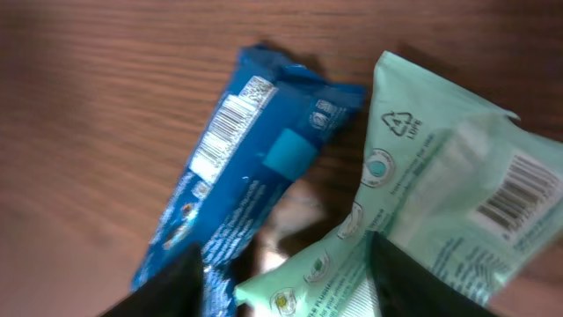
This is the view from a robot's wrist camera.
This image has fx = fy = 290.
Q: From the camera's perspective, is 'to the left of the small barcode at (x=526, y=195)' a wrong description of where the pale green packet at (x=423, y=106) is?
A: no
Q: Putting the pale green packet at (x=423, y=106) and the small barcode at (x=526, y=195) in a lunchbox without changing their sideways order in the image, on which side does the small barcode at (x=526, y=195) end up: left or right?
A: right
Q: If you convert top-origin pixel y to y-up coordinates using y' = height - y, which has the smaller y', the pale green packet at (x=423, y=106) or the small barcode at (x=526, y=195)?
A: the small barcode
